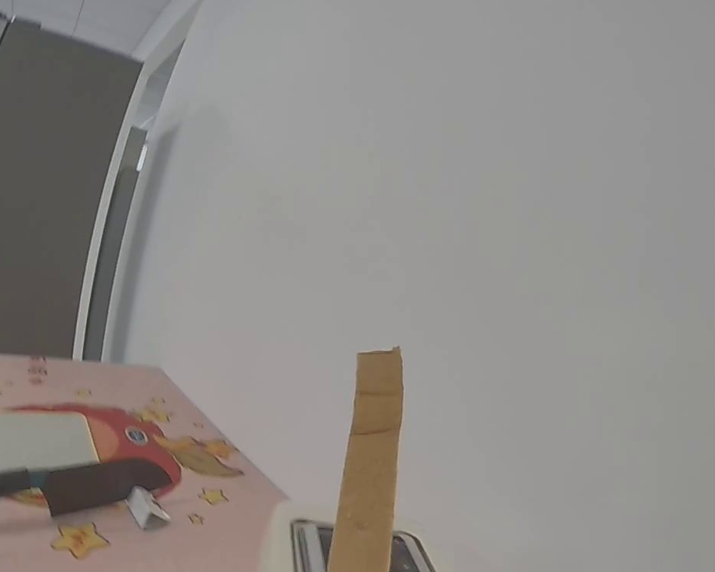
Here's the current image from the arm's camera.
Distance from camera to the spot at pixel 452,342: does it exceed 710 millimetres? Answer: no
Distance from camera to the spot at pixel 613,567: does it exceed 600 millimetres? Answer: no
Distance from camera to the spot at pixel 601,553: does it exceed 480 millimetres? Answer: no
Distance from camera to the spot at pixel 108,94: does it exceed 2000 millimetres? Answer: no
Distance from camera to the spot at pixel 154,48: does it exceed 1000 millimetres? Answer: yes
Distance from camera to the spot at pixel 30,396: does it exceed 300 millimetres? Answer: yes
